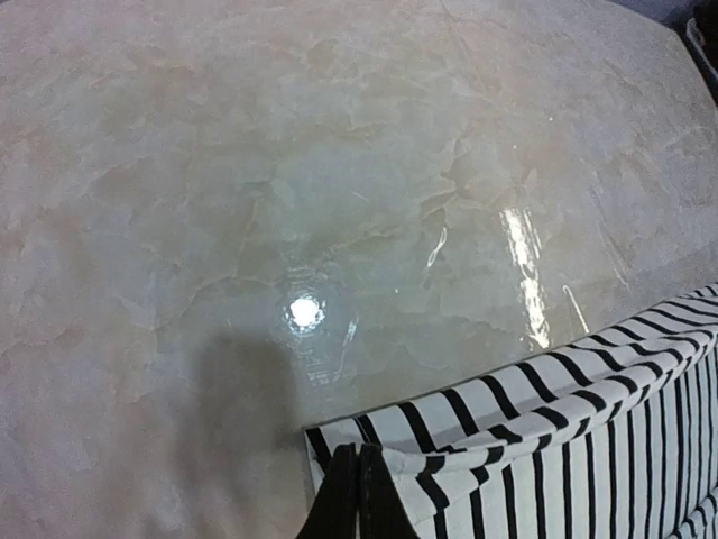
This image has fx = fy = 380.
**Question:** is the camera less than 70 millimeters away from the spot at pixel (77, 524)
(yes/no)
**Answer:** no

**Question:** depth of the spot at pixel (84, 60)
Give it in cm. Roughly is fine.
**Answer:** 15

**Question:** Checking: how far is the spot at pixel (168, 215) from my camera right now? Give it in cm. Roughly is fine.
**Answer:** 15

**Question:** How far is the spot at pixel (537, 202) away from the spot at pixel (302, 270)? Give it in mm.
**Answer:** 130

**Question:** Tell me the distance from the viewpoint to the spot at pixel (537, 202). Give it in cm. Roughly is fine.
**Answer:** 19

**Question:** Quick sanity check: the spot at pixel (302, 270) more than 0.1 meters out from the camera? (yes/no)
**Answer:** yes

